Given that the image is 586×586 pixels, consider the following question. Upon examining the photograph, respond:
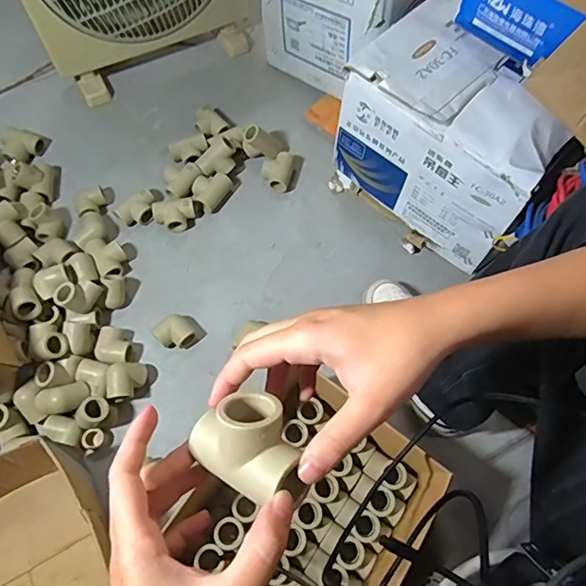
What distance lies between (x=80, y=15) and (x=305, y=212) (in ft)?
1.526

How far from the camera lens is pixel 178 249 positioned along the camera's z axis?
0.759 meters

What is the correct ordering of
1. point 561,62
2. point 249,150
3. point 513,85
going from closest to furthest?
1. point 561,62
2. point 513,85
3. point 249,150

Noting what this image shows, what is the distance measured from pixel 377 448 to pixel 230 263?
0.354 metres

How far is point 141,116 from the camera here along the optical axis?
865 millimetres

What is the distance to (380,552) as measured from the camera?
22.16 inches

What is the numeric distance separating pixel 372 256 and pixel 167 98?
0.485 metres

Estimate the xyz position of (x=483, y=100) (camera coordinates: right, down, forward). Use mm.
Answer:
(244, -247, 598)

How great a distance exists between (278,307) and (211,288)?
109 mm

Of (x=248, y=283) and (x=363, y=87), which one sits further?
(x=248, y=283)

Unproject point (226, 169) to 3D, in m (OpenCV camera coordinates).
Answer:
(-0.112, -0.207, 0.795)

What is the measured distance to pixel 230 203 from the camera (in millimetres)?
792

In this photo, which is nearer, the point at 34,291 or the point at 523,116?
the point at 523,116

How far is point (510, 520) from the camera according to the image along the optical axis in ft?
1.968

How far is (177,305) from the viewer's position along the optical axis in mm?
725

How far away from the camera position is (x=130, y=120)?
2.820ft

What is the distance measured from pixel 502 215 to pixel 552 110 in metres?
0.139

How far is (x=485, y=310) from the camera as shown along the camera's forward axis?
9.00 inches

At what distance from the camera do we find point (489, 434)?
64.9 cm

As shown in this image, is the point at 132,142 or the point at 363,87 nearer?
the point at 363,87

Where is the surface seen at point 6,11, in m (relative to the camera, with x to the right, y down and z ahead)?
(-0.538, -0.530, 0.898)

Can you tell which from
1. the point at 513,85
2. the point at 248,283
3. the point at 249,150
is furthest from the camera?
the point at 249,150

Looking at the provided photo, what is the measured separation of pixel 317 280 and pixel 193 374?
9.36 inches
